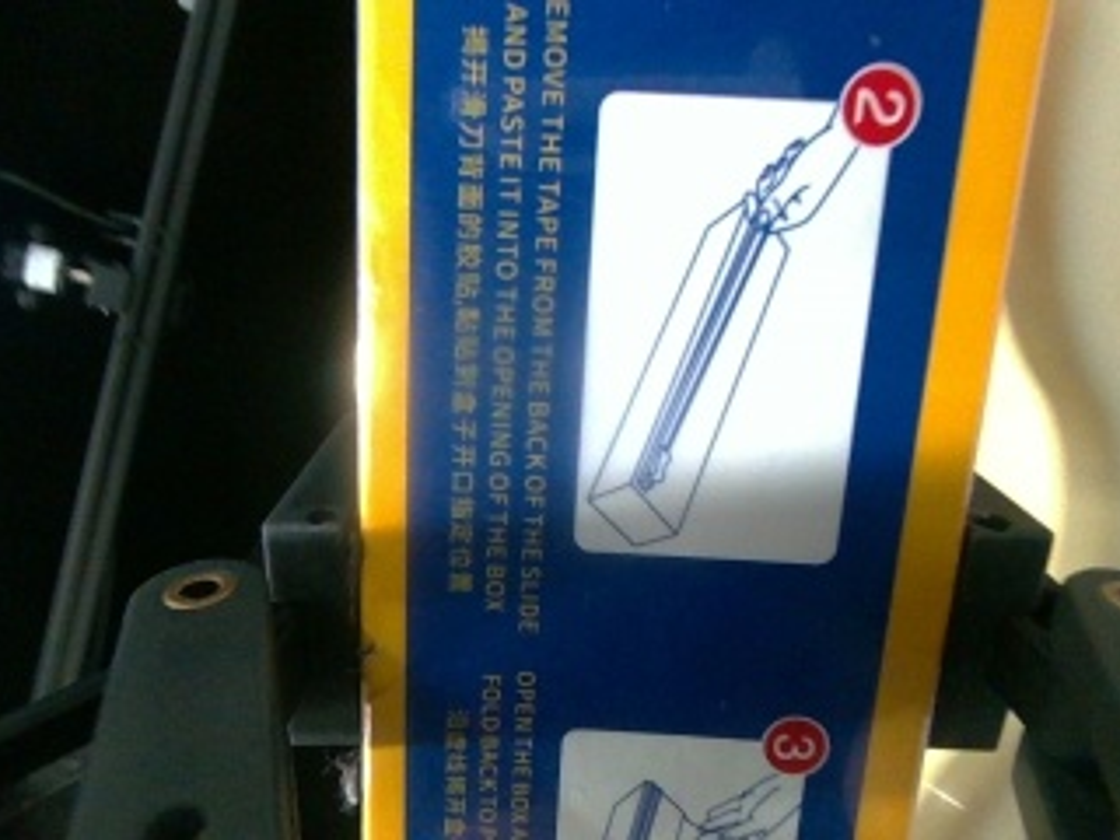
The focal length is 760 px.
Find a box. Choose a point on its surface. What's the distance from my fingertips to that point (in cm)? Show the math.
Where the fingertips would meet: at (601, 463), depth: about 11.2 cm
Box: at (687, 187), depth: about 6.4 cm
Forward = object depth - fingertip depth = 6.4 - 11.2 = -4.8 cm
Right of the fingertips: about 0.3 cm
Down from the fingertips: about -2.6 cm
Distance = sqrt(forward^2 + right^2 + down^2) = sqrt((-4.8)^2 + 0.3^2 + (-2.6)^2) = 5.5 cm
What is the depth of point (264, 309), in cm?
78.6
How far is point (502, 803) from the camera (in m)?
0.080
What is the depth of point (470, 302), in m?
0.067
